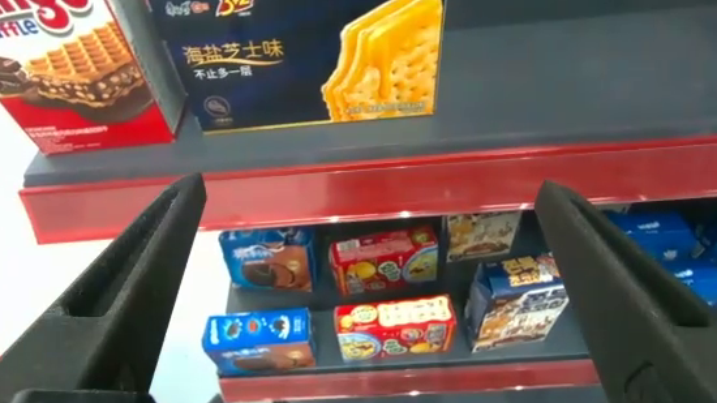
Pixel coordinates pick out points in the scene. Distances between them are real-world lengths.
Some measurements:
Prompt: How far do you reckon the point at 65,91 is from the point at 279,8? Tell me briefly.
Response: About 5.5 inches.

Prompt: distance from camera to the point at 479,116? Tell me briefly.
Response: 11.0 inches or so.

Prompt: How much farther from the viewer is the point at 519,24 than the point at 674,142? Tell me briefly.
Response: Something like 3.6 inches.

Prompt: Which is closest to the camera between the point at 230,355 and the point at 65,91? Tell me briefly.
Response: The point at 65,91, by the look of it.

Prompt: What's the depth of the point at 181,11 in this frame? Answer in a sentence.
Response: It's 8.6 inches away.

Prompt: Give me the range from the camera to the point at 279,8. Answer in a sentence.
Response: It's 8.6 inches away.

Prompt: How distant is the point at 479,116 from the point at 181,11? Tell me briefly.
Response: About 7.2 inches.

